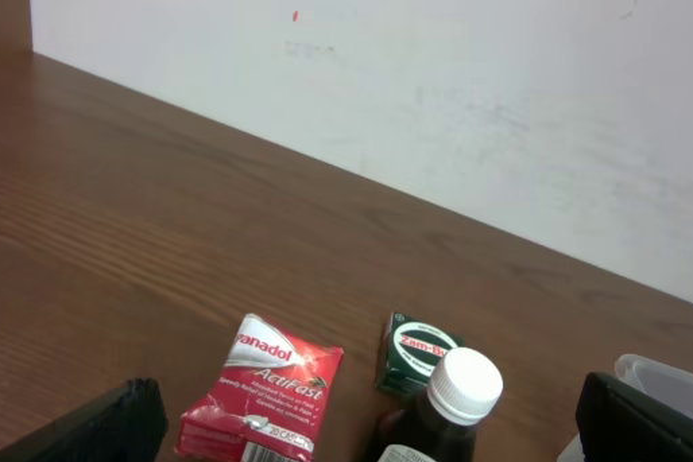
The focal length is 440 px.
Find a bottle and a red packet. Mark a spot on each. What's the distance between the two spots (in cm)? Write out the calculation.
Bottle: at (445, 418), depth ≈ 19.5 cm
Red packet: at (268, 396), depth ≈ 24.1 cm
Offset across the image ≈ 8.9 cm
Depth offset = 24.1 - 19.5 = 4.6 cm
Total distance = √(offset across the image² + depth offset²) = √(8.9² + 4.6²) = 10.0 cm
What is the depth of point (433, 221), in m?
0.585
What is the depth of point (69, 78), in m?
0.597
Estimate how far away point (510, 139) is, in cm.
57.4
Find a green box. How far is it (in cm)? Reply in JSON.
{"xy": [418, 353], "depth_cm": 32.6}
